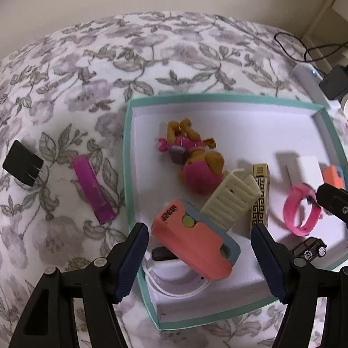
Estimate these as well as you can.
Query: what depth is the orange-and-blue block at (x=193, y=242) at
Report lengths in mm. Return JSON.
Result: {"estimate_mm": 127}
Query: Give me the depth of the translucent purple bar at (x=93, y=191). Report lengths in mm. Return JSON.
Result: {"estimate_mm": 181}
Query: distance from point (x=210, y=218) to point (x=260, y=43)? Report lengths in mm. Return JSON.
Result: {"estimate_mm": 383}
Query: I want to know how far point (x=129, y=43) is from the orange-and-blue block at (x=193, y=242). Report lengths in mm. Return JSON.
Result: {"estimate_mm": 334}
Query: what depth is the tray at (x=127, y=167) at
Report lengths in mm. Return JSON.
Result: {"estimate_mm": 172}
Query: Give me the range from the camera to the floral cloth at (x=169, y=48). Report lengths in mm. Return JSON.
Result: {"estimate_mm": 264}
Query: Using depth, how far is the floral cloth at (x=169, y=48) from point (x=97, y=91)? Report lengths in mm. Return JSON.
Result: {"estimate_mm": 142}
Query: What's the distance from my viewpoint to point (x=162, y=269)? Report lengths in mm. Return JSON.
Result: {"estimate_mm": 164}
